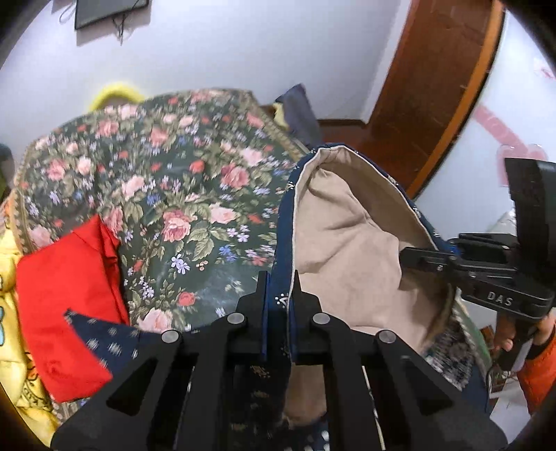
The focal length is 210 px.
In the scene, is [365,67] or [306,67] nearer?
[306,67]

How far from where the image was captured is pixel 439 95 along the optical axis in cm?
107.9

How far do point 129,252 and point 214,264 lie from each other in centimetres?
15.5

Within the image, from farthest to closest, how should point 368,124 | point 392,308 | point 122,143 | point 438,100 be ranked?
1. point 368,124
2. point 438,100
3. point 122,143
4. point 392,308

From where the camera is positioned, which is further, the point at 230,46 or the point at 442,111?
the point at 442,111

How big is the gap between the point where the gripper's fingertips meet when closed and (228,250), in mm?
126

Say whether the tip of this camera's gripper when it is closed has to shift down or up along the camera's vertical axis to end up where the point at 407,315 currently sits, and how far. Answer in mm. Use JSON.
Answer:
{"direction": "down", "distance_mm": 52}

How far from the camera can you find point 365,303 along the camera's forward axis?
0.520 feet

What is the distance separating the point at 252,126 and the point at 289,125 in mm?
880

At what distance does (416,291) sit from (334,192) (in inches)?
4.84

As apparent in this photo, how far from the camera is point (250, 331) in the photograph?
7.0 cm

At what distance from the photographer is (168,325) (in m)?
0.177

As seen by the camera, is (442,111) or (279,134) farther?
(442,111)

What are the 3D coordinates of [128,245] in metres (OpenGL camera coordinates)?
(-0.226, -0.032, -0.263)

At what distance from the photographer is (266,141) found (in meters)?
0.468

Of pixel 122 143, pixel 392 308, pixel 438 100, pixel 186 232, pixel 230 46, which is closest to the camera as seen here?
pixel 392 308

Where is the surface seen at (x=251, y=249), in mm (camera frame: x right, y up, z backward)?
(-32, -30, -250)

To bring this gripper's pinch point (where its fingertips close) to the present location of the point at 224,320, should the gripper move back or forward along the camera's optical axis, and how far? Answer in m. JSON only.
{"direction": "back", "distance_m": 0.059}

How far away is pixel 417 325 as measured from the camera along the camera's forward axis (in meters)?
0.154

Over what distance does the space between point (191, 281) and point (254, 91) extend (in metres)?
1.356

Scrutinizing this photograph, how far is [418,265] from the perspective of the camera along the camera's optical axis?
0.460 feet

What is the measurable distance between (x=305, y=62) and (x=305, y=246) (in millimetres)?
1530

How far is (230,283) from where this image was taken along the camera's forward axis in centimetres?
21.3

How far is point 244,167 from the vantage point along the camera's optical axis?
0.401 metres

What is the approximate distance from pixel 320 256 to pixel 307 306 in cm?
8.7

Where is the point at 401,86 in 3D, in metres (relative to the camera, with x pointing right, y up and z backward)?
(1.091, 1.217, -1.360)

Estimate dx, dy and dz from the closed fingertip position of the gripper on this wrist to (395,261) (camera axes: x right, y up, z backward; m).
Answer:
(0.104, 0.001, -0.035)
